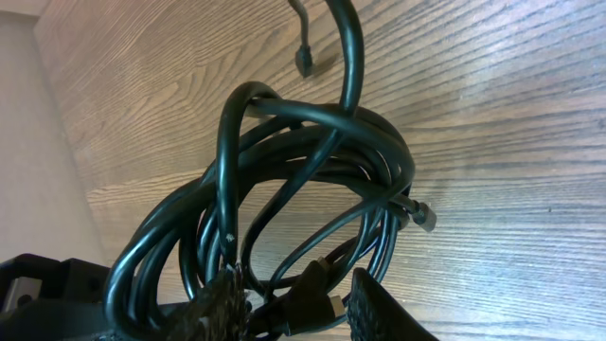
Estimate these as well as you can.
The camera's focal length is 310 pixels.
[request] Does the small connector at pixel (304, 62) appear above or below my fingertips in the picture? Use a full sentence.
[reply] The small connector at pixel (304, 62) appears above the fingertips in the picture.
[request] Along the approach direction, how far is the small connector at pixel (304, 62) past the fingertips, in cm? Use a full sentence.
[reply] The axial distance from the jaws to the small connector at pixel (304, 62) is 23.3 centimeters.
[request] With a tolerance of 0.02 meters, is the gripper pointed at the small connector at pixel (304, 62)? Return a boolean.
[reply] false
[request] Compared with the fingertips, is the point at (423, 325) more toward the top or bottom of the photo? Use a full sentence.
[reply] The point at (423, 325) is closer to the bottom edge than the fingertips.
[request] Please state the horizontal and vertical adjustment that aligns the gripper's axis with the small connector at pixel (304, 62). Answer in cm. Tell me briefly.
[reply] The gripper should go 0.2 centimeters right and 4.3 centimeters up.
